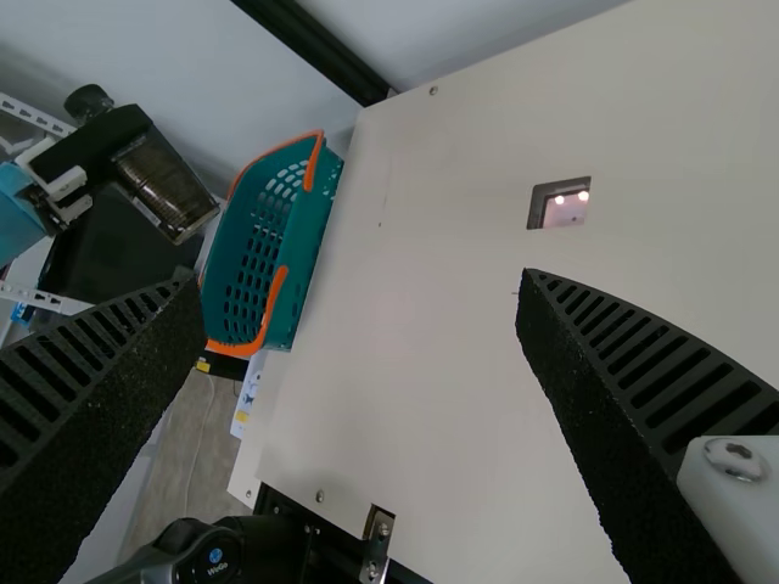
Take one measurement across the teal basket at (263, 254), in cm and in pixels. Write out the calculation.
Real size ≈ 39.6 cm
Opposite edges: (234, 356), (296, 139)
Apparent size = √((296 - 234)² + (356 - 139)²) = 226 px
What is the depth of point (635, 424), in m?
0.07
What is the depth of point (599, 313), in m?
0.09
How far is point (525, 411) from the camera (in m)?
0.43
